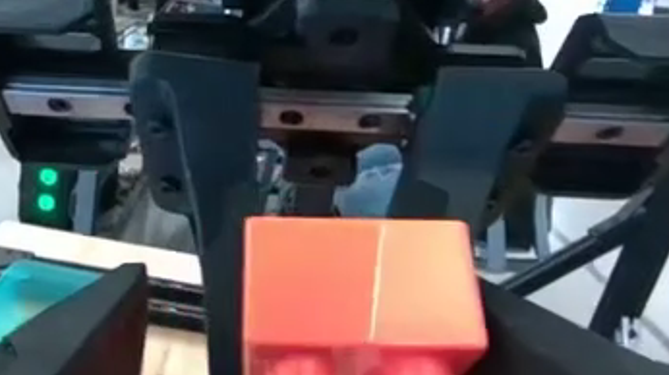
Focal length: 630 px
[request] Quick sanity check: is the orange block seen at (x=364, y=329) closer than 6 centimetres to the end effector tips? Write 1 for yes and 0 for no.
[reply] 1
